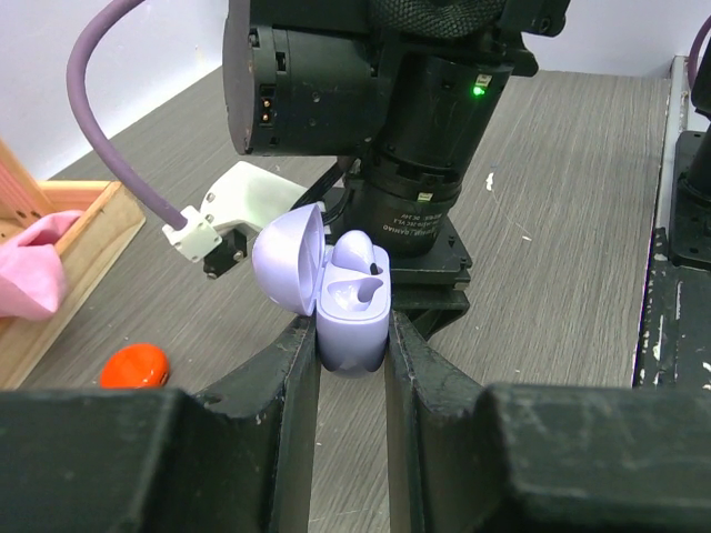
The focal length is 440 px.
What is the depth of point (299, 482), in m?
0.093
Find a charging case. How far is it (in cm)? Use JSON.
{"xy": [297, 274], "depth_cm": 11.1}
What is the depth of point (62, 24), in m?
0.588
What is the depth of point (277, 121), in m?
0.155
